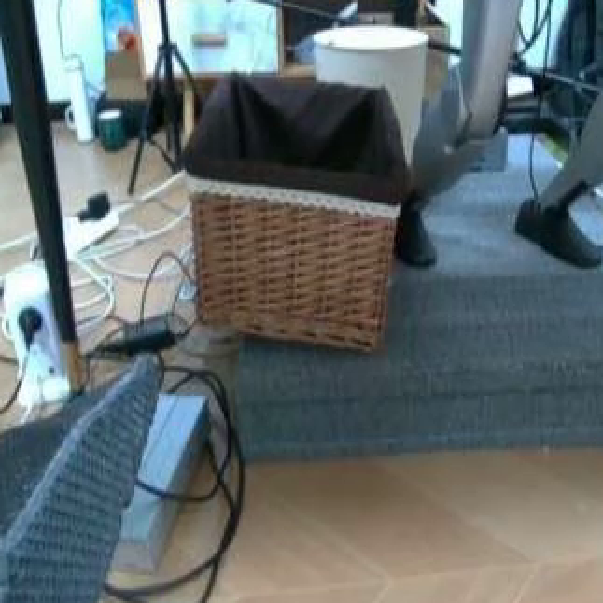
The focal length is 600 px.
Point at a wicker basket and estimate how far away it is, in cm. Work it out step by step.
Pixel: (294, 264)
Endpoints: (196, 252), (388, 278)
Apparent span = sqrt((388 - 196)^2 + (278 - 252)^2) = 194 px
Physical span: about 28.6 cm
Distance from the camera = focal length * physical span / apparent span = 600 * 28.6 / 194 = 88.5 cm
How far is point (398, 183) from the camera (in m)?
0.85
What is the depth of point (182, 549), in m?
0.82
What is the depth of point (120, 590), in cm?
75.5
